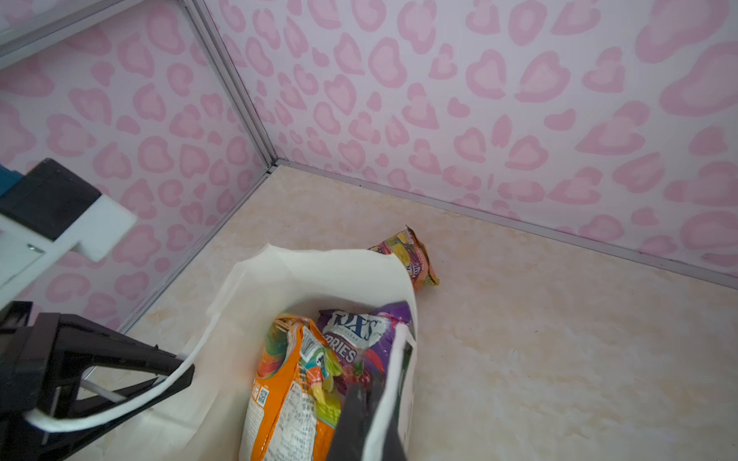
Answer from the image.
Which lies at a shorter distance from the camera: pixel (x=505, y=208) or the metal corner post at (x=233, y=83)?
pixel (x=505, y=208)
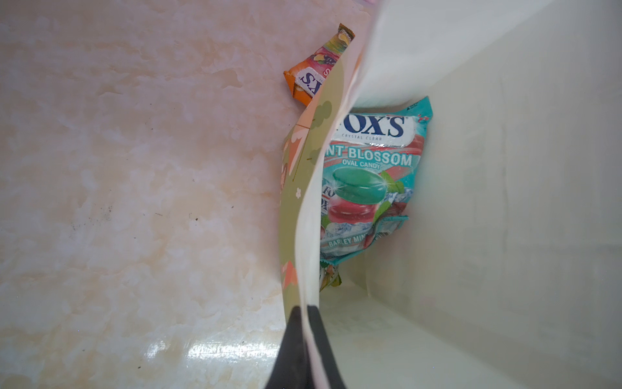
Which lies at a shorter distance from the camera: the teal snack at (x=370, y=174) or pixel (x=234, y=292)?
teal snack at (x=370, y=174)
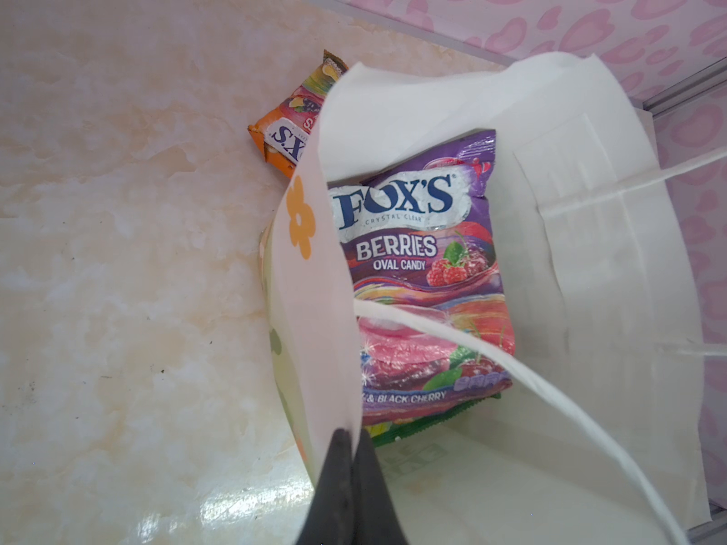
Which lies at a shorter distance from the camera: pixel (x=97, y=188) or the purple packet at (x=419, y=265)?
purple packet at (x=419, y=265)
